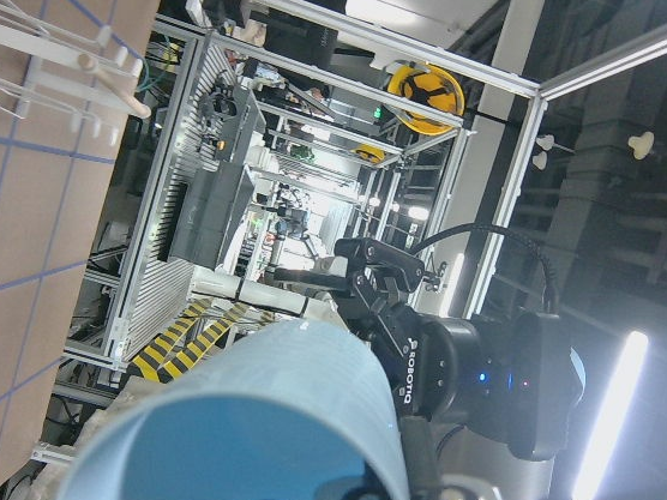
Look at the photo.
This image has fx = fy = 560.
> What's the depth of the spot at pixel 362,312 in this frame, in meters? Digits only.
0.346
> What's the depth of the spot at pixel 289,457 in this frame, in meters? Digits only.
0.192
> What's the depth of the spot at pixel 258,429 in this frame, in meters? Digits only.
0.193
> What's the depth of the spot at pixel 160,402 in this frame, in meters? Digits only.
0.149
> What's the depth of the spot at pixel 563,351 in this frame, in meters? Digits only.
0.334
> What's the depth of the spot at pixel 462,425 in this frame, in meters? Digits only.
0.376
